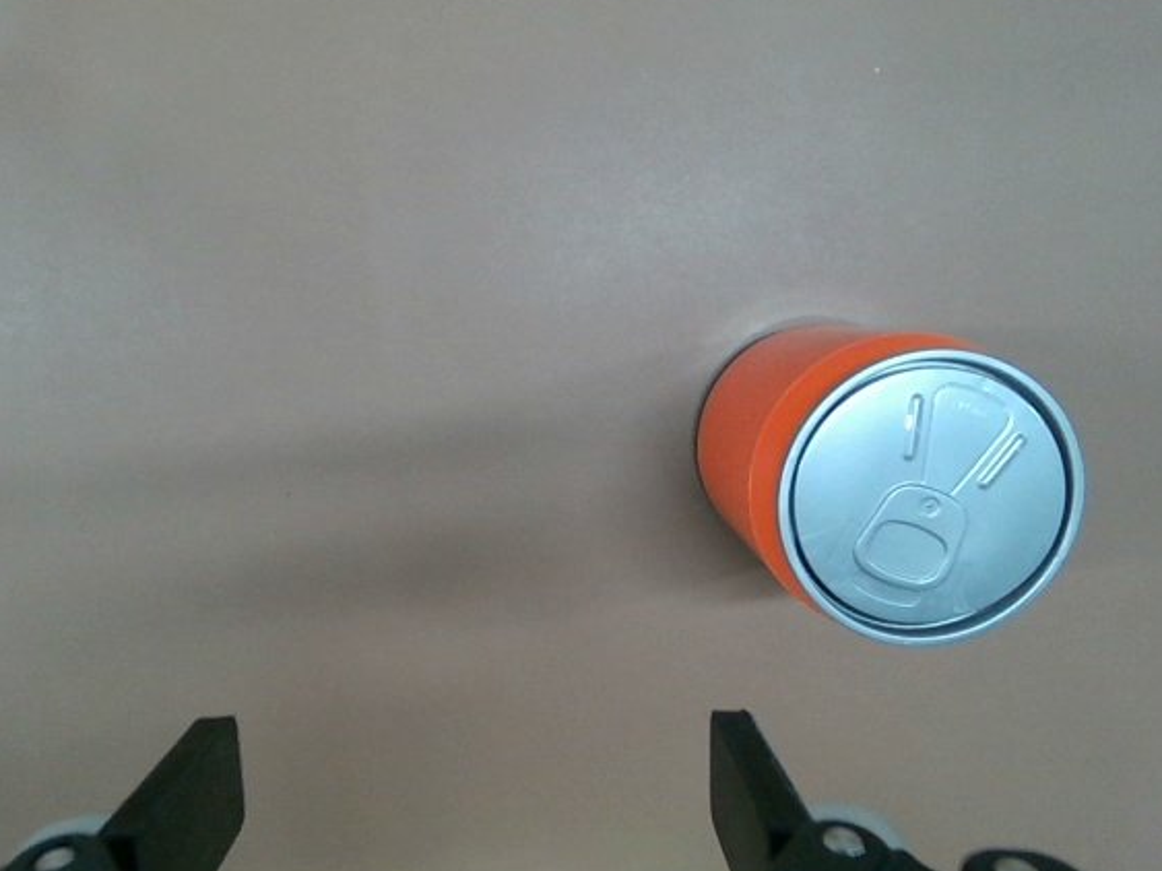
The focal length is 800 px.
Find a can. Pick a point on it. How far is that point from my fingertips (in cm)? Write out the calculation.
Where the fingertips would meet: pixel (476, 725), depth: about 16.4 cm
Can: pixel (898, 471), depth: about 43.3 cm
Ahead = object depth - fingertip depth = 43.3 - 16.4 = 26.9 cm
Right of the fingertips: about 21.2 cm
Down from the fingertips: about -4.0 cm
Distance = sqrt(ahead^2 + right^2 + down^2) = sqrt(26.9^2 + 21.2^2 + (-4.0)^2) = 34.5 cm
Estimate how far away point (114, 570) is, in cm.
67.0
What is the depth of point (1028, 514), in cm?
43.4
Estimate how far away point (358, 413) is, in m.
0.638
